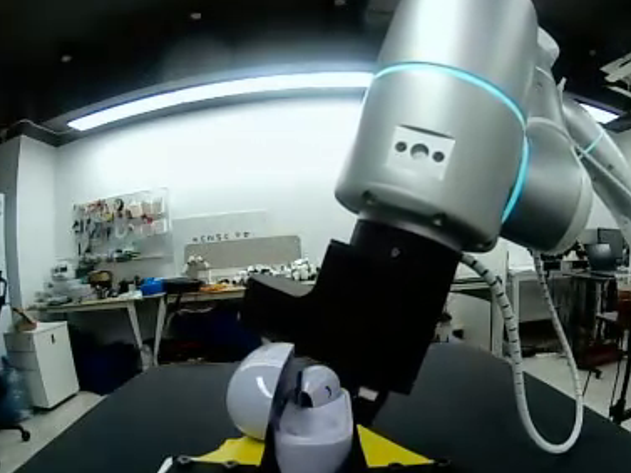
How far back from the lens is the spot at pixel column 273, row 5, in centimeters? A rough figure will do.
approx. 266 cm
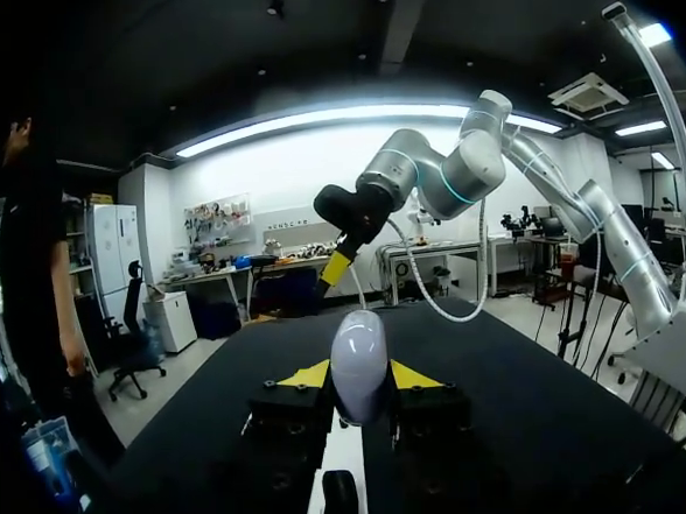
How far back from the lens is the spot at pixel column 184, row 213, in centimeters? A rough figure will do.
approx. 317 cm
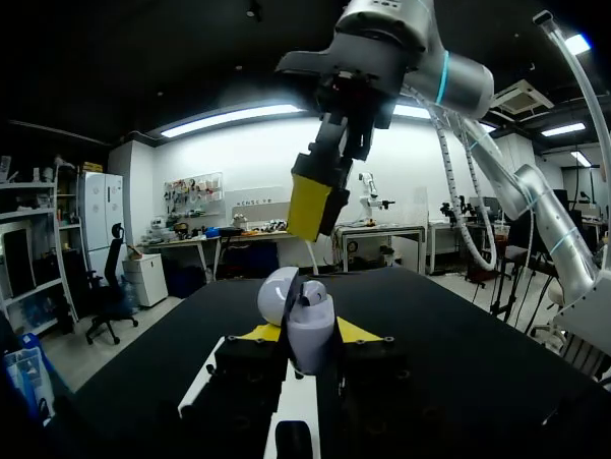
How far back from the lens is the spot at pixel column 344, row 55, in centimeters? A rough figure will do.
approx. 12 cm
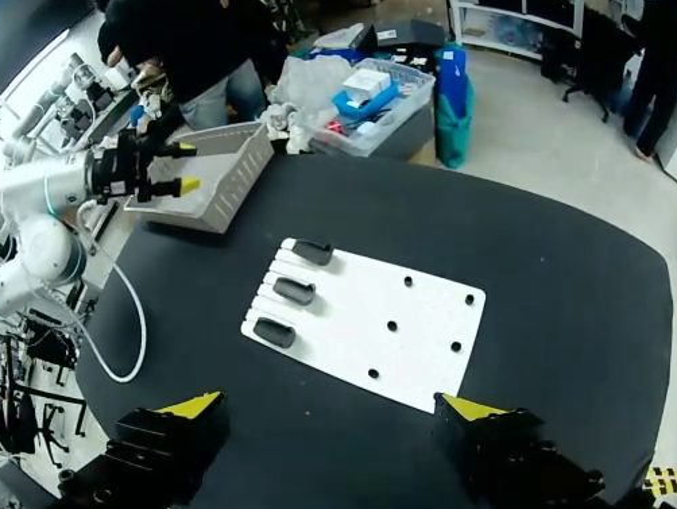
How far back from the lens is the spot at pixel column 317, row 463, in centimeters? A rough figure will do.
approx. 27 cm
